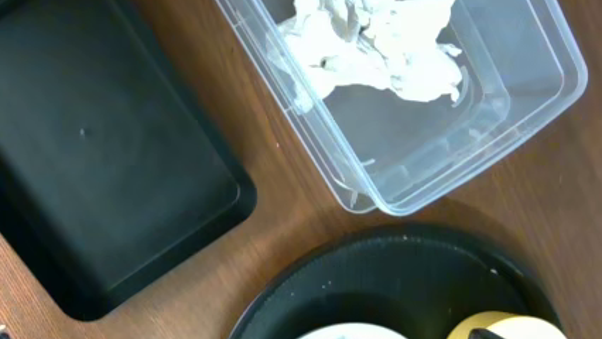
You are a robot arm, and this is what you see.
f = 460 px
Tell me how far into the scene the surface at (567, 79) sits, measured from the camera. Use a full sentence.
As far as I can tell, the surface at (567, 79) is 367 millimetres from the camera.
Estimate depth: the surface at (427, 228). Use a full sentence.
The camera sees the surface at (427, 228) at a depth of 451 millimetres.
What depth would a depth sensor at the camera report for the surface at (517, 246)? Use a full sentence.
From where the picture was taken, the surface at (517, 246) is about 483 millimetres away.
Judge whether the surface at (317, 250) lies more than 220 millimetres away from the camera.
Yes.
